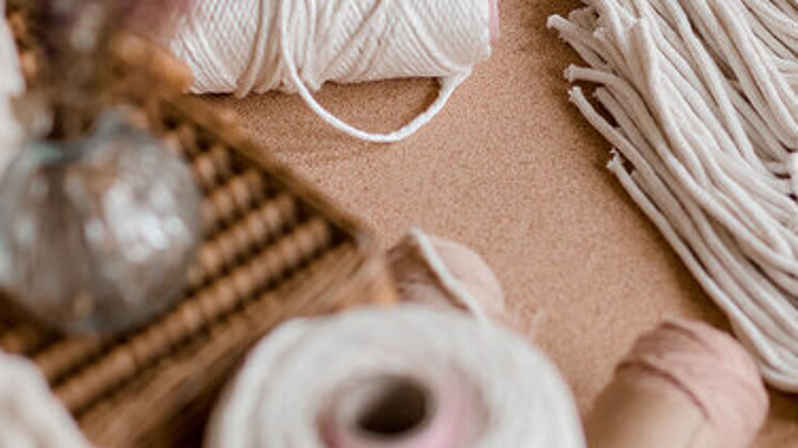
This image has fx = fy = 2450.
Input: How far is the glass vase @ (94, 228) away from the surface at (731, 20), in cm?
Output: 41.9
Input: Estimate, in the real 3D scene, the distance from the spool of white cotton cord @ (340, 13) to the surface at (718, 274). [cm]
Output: 21.6
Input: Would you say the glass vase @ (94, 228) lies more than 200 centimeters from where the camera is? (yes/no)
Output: No
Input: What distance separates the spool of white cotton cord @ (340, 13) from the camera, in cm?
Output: 114.3
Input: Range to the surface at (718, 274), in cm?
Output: 109.5
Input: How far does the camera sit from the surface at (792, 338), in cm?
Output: 107.0
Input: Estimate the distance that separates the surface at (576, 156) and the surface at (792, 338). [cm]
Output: 15.3
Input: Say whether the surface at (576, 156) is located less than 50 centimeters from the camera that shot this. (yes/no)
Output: No
